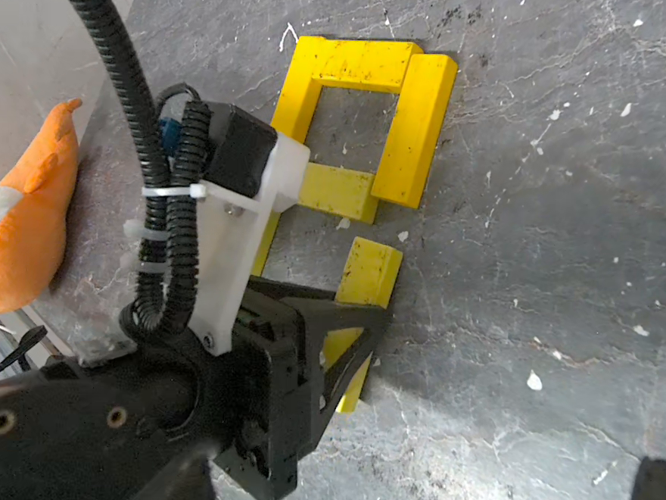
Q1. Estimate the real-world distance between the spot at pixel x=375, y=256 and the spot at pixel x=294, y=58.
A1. about 17.8 centimetres

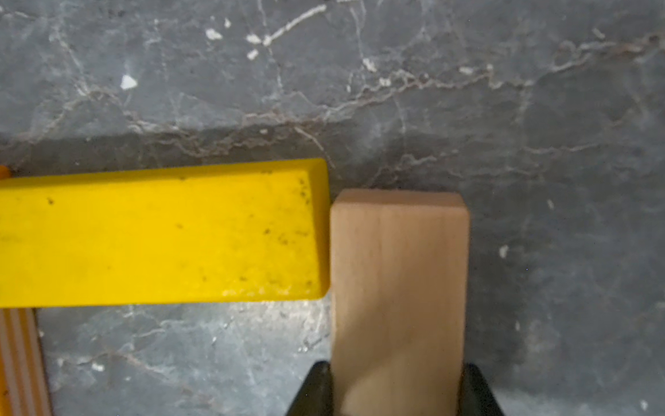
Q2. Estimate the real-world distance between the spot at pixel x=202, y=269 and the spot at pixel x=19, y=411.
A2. about 7.8 centimetres

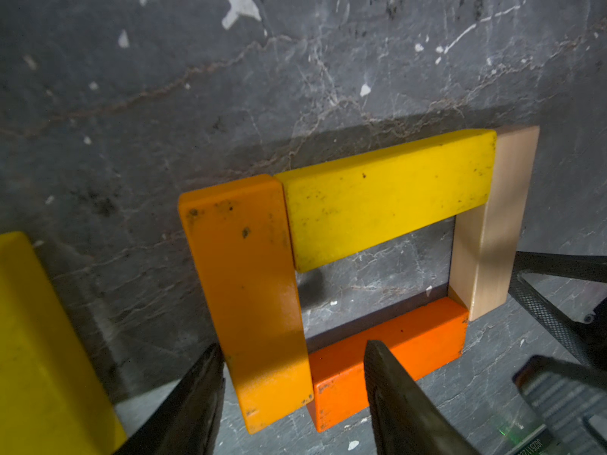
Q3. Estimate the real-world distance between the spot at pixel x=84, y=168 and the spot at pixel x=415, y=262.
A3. about 13.3 centimetres

